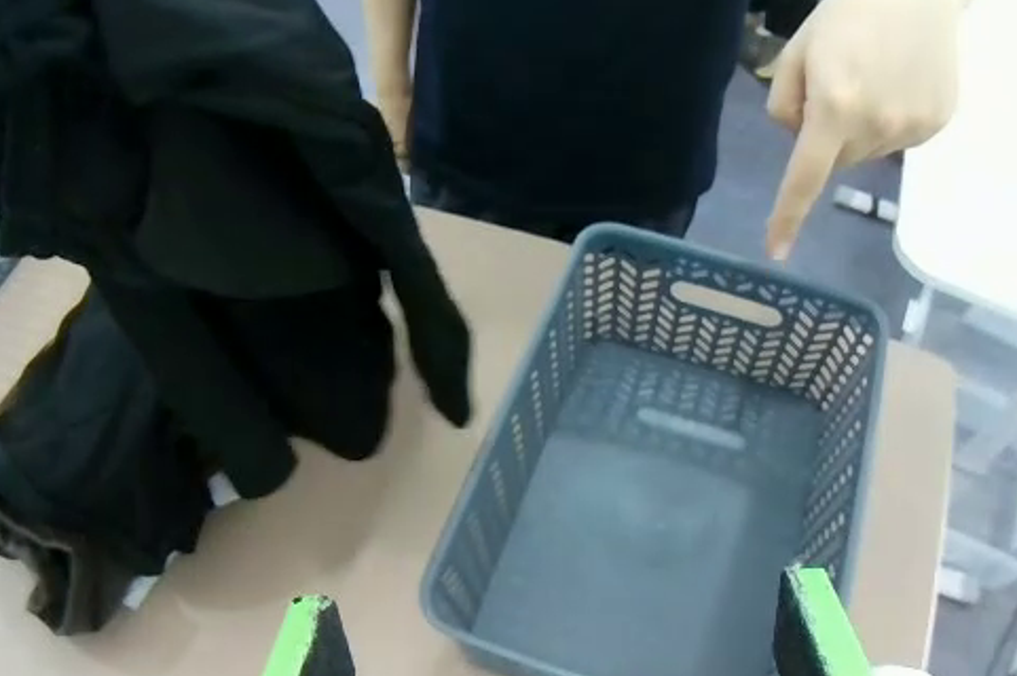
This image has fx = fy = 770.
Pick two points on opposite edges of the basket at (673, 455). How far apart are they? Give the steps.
Physical span ≈ 22.6 cm
Edges: (498, 417), (856, 553)
Span in pixels = √((856 - 498)² + (553 - 417)²) = 383 px
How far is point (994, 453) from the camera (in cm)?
103.5
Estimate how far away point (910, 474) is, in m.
0.583
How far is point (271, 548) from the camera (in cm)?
52.6
